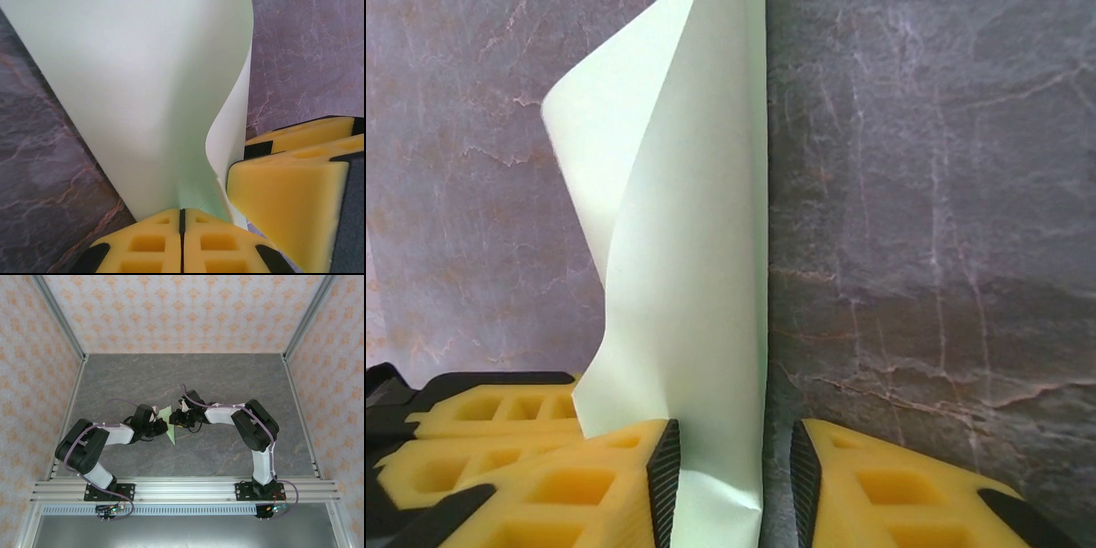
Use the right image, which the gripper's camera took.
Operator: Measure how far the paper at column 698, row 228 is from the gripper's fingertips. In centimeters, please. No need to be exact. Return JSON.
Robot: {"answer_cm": 4}
